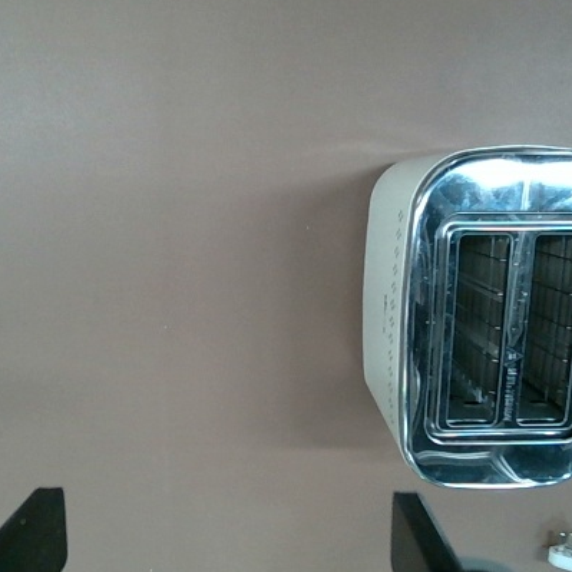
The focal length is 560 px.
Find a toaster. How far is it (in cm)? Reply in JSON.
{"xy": [511, 314], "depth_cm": 38.6}
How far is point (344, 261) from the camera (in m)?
0.556
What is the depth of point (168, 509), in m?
0.611
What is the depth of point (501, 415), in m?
0.405
